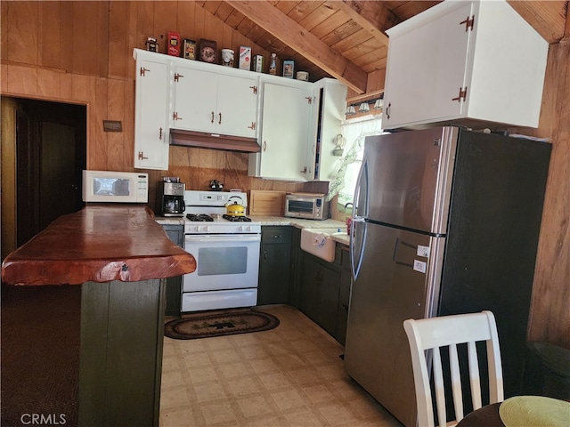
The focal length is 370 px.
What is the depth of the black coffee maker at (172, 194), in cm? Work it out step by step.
Endpoints: (170, 177), (170, 216)
Physical size ≈ 37.6 cm
Size in the image = 216 − 177 = 39 px
Distance from the camera = focal length × physical size ÷ size in the image = 370 × 37.6 ÷ 39 = 356.7 cm
